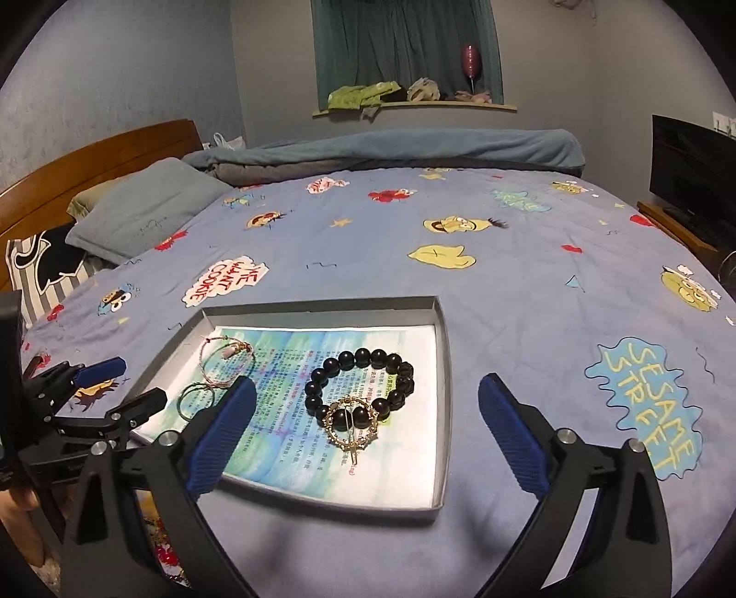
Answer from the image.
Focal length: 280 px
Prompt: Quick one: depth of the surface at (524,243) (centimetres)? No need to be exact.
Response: The surface at (524,243) lies at roughly 41 centimetres from the camera.

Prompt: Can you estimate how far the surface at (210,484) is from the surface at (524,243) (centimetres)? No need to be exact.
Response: The straight-line distance between the surface at (524,243) and the surface at (210,484) is 49 centimetres.

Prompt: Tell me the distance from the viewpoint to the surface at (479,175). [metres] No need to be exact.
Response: The distance from the camera to the surface at (479,175) is 0.83 metres.

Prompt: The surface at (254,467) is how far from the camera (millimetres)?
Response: The surface at (254,467) sits 175 millimetres from the camera.

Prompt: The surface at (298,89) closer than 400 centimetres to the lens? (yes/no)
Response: yes

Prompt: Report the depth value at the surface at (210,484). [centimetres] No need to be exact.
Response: Seen from the camera, the surface at (210,484) lies at a depth of 6 centimetres.

